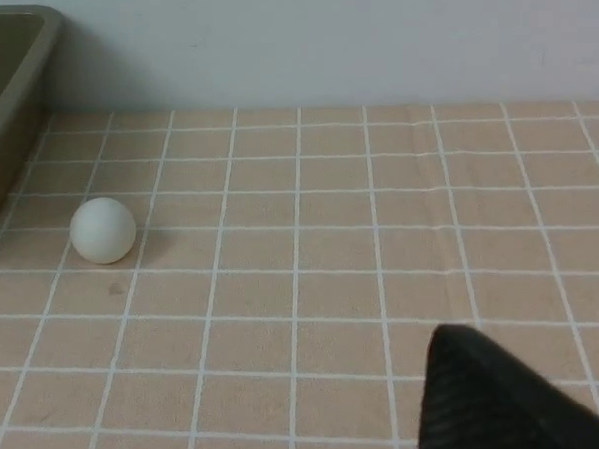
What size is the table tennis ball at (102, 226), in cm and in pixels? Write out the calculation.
Actual size: about 3.9 cm
Opposite edges: (102, 198), (102, 263)
Apparent size = 263 - 198 = 65 px
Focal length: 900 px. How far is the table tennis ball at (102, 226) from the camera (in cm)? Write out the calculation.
Distance from the camera = focal length * actual size / apparent size = 900 * 3.9 / 65 = 54.0 cm
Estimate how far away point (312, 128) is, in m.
0.647
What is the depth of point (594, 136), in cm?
60.1
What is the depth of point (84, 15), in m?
0.661
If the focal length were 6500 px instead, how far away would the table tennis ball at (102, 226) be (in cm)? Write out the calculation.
Distance from the camera = focal length * actual size / apparent size = 6500 * 3.9 / 65 = 390.0 cm
